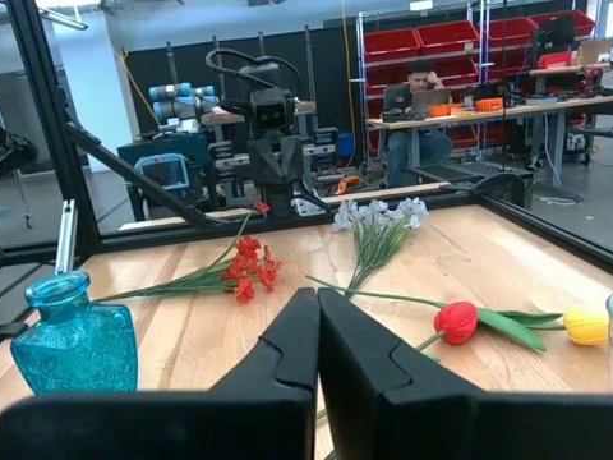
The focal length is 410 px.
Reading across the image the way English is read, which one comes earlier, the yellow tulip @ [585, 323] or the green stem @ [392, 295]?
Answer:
the green stem
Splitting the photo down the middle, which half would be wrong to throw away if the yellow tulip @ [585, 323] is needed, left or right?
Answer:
right
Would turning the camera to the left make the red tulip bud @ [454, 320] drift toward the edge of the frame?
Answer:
yes
